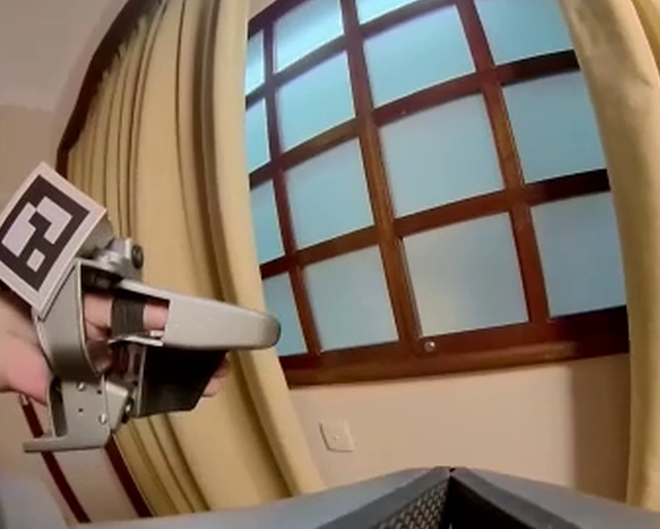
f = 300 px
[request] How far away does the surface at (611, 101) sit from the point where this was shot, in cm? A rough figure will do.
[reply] 27 cm
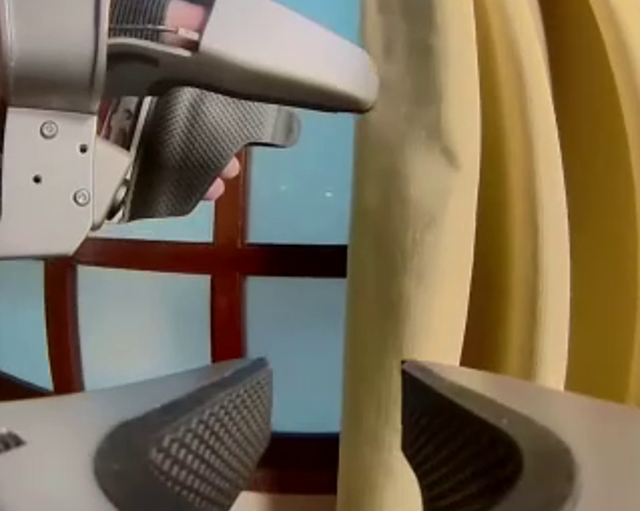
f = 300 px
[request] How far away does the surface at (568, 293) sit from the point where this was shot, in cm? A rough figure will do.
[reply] 18 cm
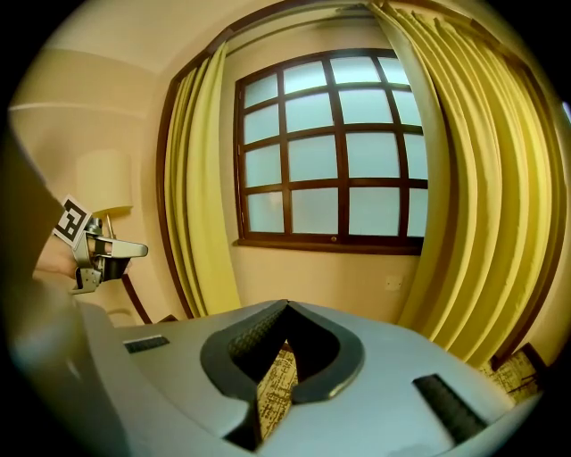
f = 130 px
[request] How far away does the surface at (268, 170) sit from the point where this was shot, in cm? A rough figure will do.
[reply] 68 cm
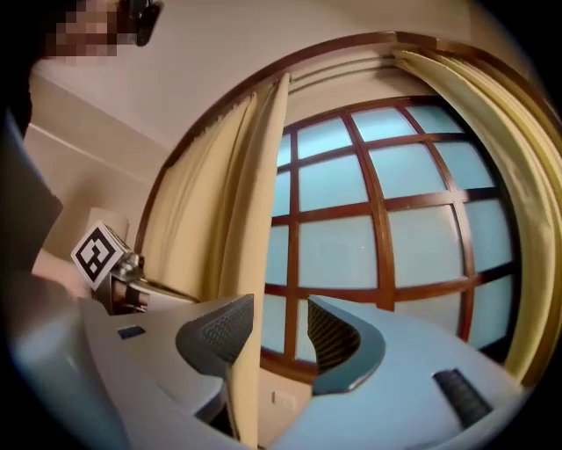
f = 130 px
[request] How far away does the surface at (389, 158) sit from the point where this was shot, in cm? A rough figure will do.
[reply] 37 cm
